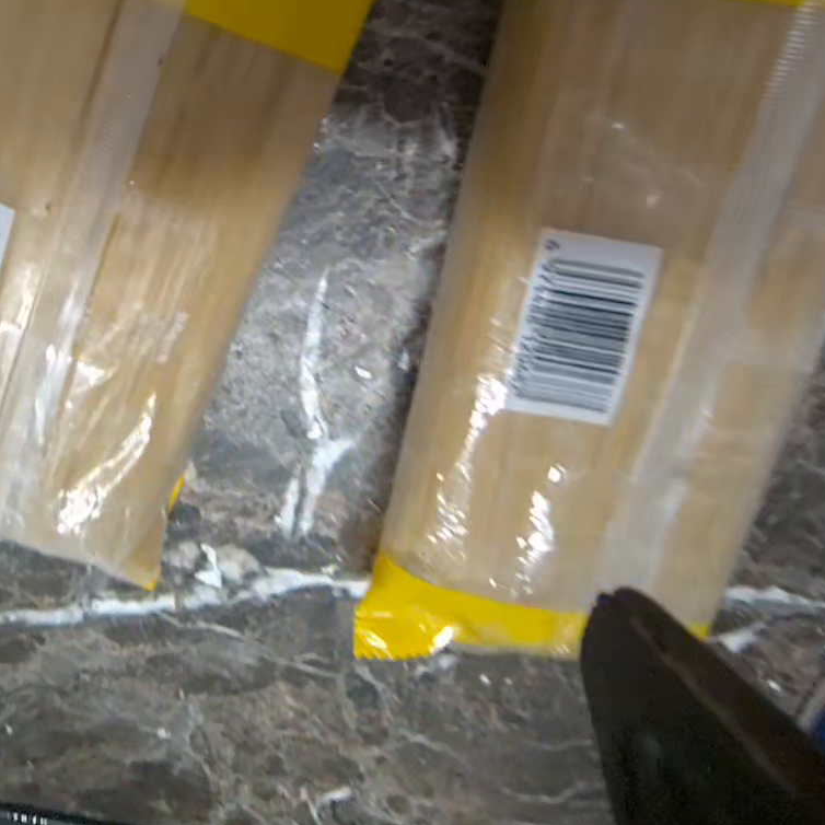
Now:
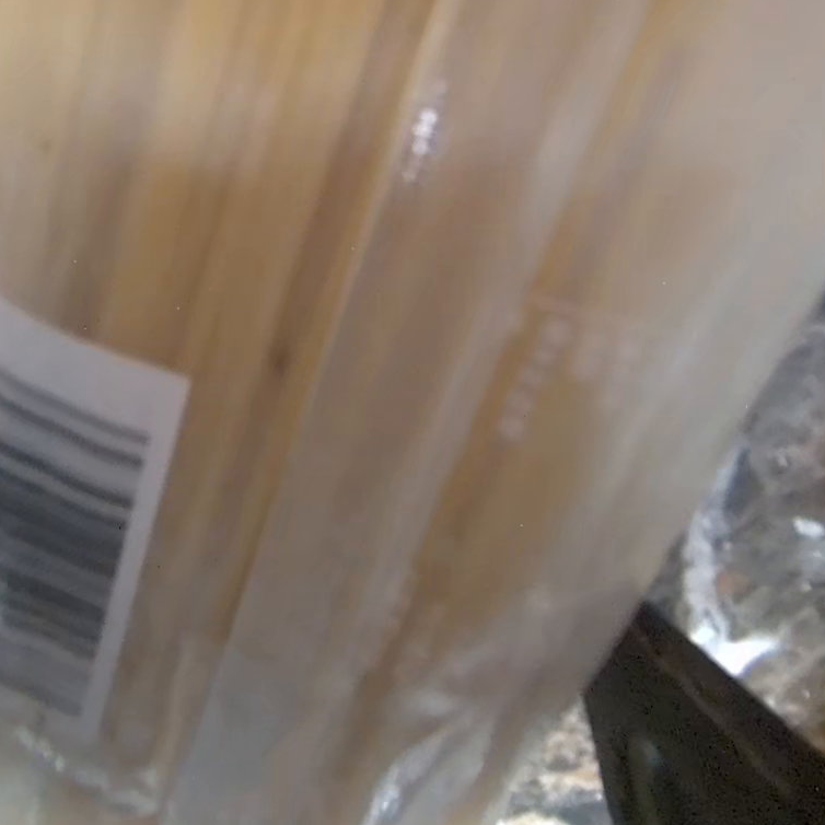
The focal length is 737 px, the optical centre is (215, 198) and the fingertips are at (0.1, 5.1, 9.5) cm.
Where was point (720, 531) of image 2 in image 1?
[317, 369]
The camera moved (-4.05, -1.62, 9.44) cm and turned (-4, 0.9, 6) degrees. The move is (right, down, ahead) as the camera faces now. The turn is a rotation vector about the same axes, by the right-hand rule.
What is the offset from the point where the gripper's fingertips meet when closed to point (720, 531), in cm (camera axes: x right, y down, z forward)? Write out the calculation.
In image 1: (317, 369)
Lens distortion: small
With the camera's turn undone = (317, 369) rotated by (4, -0.9, -6) degrees = (318, 305)
Disparity in x = 318 - 720 = -402 px
Pixels from centre = 318 - 215 = 103 px
Depth = (focal length × move right - pixels from centre × move ahead) / disparity = (737 × (-4.05) - 103 × 9.44) / (-402) = (-2984.85 - 972.32) / (-402) = -3957.17 / (-402) = 9.8 cm
Right of the camera ≈ 6.8 cm
Down from the camera ≈ 4.1 cm
Offset = (right, down, depth) - fingertips = (6.8, 4.1, 9.8) - (0.1, 5.1, 9.5) = (6.7, -1.0, 0.3) cm
Between the fingers? no
